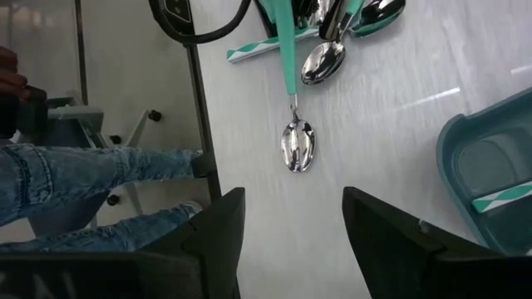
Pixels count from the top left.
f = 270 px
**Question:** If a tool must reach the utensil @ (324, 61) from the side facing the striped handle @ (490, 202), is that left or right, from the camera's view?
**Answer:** right

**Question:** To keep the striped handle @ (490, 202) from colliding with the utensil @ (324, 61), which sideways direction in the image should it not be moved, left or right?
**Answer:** left

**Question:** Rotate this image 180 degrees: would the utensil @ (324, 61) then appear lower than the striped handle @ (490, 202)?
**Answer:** yes

